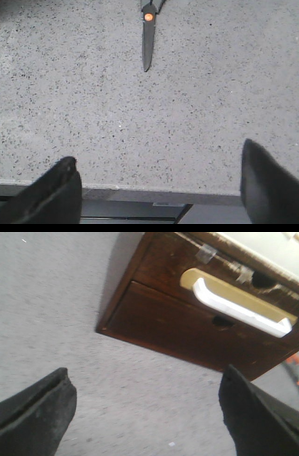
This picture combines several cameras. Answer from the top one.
1. What's the range from the camera to the scissors at pixel column 151, row 2? Use a full sentence.
The depth of the scissors at pixel column 151, row 2 is 393 mm.
2. Looking through the gripper camera, what's the vertical distance between the gripper's aim line and the scissors at pixel column 151, row 2? Use a full sentence.
Measured in the wrist cam image, the scissors at pixel column 151, row 2's vertical distance from the end effector's aim line is 43 mm up.
3. teleop check: sideways distance from claw to the scissors at pixel column 151, row 2? Use a full sentence.
Centering the tool tip on the scissors at pixel column 151, row 2 calls for a sideways translation of 13 mm left.
